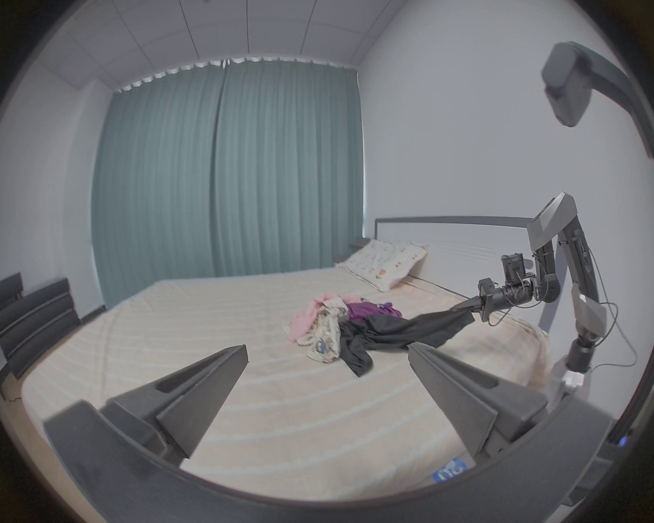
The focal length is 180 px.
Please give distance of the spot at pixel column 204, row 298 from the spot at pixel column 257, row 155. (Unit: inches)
About 56.4 inches.
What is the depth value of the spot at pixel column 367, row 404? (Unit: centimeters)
About 33.5 centimeters.
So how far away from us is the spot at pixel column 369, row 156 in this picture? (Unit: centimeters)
About 169.1 centimeters.
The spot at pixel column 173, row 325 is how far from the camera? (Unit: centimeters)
About 60.3 centimeters.
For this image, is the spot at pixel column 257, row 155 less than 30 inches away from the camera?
Nope.
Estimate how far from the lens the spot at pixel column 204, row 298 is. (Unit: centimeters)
About 91.5 centimeters.
